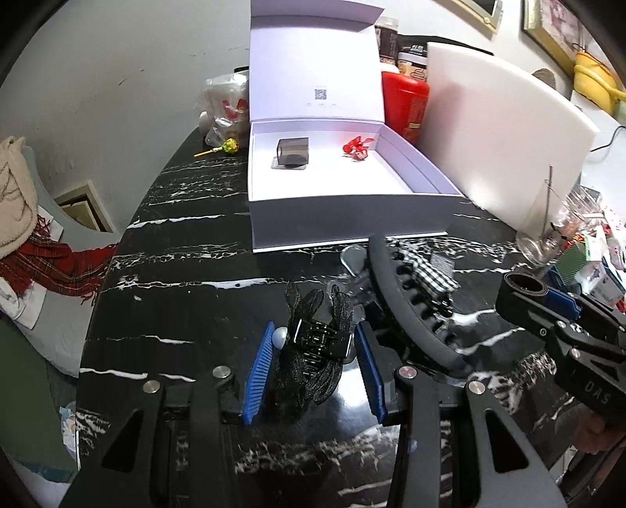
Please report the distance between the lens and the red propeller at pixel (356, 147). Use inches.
13.6 inches
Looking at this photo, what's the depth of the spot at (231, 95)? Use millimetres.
298 millimetres
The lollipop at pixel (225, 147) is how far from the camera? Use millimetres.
346 millimetres
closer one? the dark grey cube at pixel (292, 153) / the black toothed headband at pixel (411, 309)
The black toothed headband
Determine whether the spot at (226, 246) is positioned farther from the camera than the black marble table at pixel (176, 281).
Yes
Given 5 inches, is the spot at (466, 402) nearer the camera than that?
Yes
